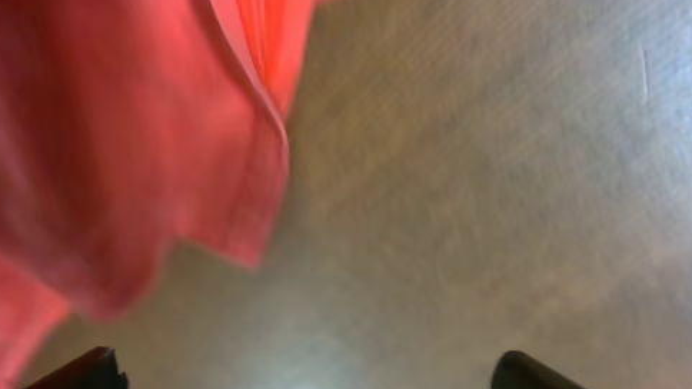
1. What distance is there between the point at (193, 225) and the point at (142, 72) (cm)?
about 5.8 cm
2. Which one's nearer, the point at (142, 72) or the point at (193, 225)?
the point at (142, 72)
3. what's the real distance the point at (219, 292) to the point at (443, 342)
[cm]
about 9.1 cm
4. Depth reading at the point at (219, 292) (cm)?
about 18.5 cm
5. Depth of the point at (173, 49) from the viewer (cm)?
about 14.2 cm
